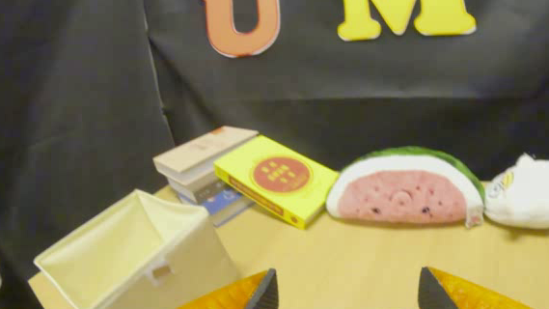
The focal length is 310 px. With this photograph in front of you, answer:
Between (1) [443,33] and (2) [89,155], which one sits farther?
(2) [89,155]

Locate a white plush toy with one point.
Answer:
[535,192]

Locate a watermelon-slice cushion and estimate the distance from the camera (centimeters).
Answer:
[405,189], 49.6 centimeters

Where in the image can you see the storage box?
(137,260)

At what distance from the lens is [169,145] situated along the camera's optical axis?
1.23 meters

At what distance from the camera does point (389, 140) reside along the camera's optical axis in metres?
0.78

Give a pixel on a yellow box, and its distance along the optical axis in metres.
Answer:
(275, 180), 0.662 metres

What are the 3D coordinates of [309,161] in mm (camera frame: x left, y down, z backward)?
(-79, 19, -712)

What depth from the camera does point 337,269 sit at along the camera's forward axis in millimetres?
468

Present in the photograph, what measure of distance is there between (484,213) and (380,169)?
0.747 ft

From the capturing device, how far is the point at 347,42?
730mm

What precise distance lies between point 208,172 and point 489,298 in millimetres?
689

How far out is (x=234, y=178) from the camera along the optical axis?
675mm

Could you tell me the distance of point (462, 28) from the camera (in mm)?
559

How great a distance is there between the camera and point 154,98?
1161 millimetres

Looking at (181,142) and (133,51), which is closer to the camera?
(133,51)

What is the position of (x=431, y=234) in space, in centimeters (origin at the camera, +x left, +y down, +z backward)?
(-27.0, 16.9, -48.6)

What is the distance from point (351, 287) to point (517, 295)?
24.9 centimetres

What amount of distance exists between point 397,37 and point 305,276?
63.4cm

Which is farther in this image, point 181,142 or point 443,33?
point 181,142

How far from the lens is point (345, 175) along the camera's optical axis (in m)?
0.56
